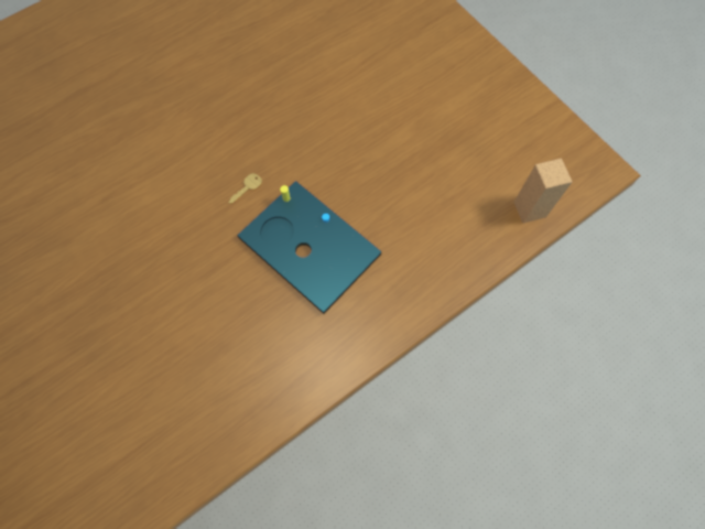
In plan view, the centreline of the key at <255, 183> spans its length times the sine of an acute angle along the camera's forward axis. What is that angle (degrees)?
47
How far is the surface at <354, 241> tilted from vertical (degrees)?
90
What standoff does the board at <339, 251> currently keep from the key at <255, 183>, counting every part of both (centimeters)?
3
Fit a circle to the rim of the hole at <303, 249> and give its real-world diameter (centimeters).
2
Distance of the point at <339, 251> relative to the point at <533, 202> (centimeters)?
23
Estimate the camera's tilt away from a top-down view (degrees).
21
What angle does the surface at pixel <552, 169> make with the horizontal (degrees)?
0
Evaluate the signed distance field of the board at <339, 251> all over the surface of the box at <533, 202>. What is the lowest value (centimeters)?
18
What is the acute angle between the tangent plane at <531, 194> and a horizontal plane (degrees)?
90
